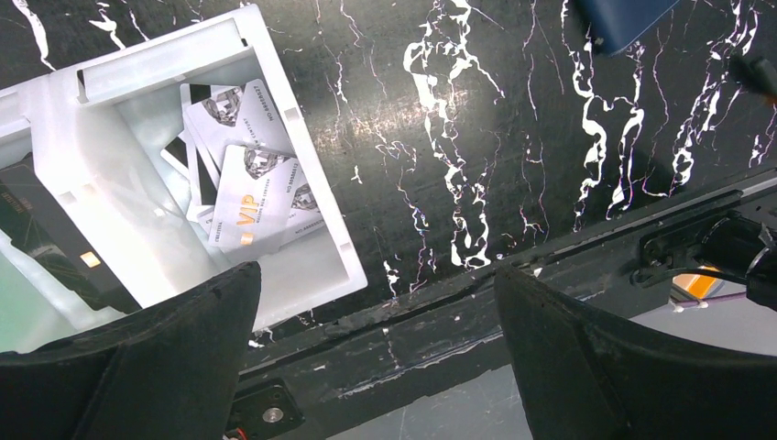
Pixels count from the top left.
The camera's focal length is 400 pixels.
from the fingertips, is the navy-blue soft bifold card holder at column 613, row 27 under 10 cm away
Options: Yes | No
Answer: No
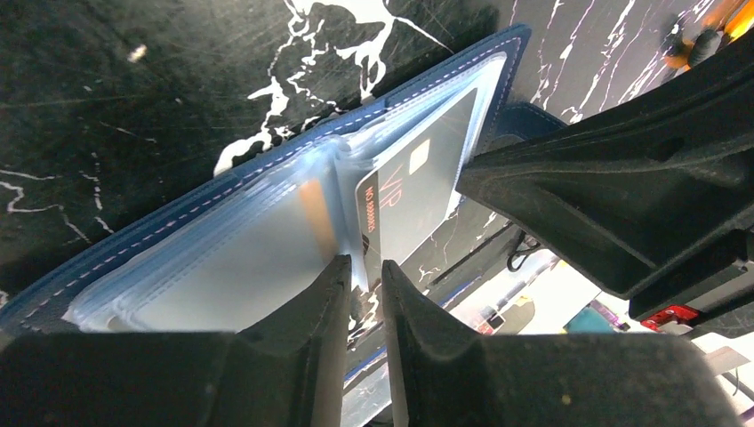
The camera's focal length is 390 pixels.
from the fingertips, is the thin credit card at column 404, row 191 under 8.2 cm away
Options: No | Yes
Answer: Yes
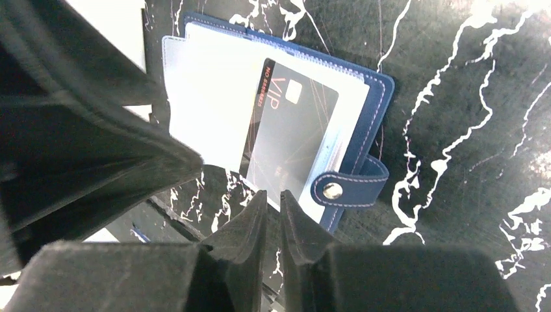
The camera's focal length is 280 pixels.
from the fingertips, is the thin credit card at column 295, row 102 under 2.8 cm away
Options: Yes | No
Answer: No
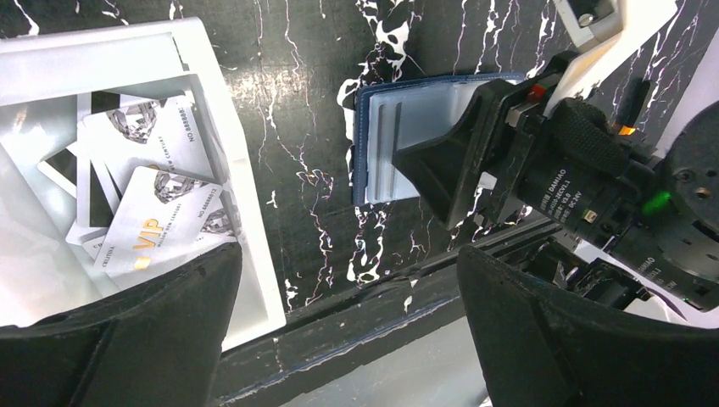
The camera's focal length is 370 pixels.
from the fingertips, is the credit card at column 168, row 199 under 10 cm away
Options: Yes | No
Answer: No
